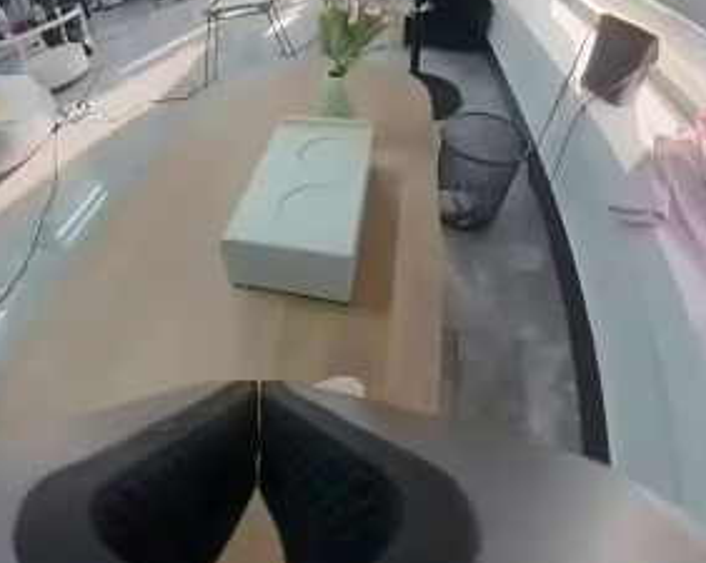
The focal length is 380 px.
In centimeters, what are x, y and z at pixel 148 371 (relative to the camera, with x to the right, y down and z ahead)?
(-21.2, 10.5, 37.2)

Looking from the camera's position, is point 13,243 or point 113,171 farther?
point 113,171

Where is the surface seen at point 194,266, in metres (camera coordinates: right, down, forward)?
(-0.201, -0.014, 0.455)

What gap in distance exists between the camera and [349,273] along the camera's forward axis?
1.299 feet

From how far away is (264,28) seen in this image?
6.992 feet

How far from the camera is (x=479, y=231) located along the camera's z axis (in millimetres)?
1135

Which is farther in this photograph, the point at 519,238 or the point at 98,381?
the point at 519,238

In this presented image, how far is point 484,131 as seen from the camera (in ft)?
3.495

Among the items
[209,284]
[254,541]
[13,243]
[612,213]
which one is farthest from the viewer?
[13,243]

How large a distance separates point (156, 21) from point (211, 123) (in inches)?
118.99

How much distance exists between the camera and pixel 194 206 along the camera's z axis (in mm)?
516

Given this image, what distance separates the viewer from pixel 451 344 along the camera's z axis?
935mm

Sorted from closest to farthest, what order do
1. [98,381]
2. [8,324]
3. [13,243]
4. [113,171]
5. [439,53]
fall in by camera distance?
1. [98,381]
2. [8,324]
3. [13,243]
4. [113,171]
5. [439,53]

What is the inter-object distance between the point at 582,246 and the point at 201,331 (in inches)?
34.56

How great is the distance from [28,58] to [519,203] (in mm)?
2963

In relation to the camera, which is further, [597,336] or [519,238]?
[519,238]

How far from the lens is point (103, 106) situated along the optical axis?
1585 mm

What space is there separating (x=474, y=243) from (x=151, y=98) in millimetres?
1692

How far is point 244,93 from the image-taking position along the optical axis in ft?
2.367

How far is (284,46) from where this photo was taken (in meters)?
1.937

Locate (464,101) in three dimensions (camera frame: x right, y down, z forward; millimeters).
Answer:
(538, -792, 1608)

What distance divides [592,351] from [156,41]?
302.5 cm

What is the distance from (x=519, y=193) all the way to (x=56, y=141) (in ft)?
6.708
